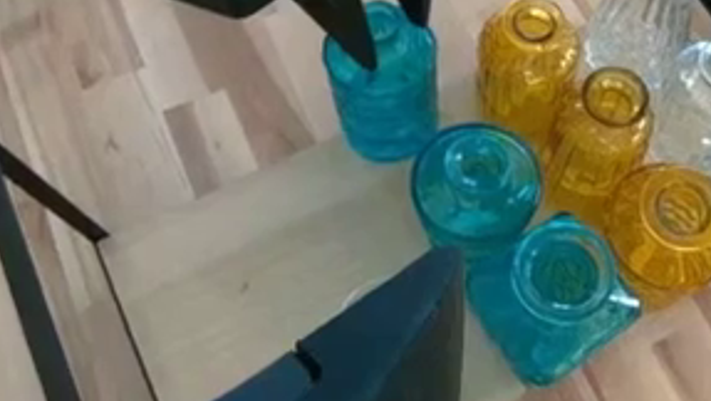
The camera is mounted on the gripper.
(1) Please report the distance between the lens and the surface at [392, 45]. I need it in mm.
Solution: 429
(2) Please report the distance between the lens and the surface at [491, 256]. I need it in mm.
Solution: 422
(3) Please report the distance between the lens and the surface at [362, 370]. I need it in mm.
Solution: 73
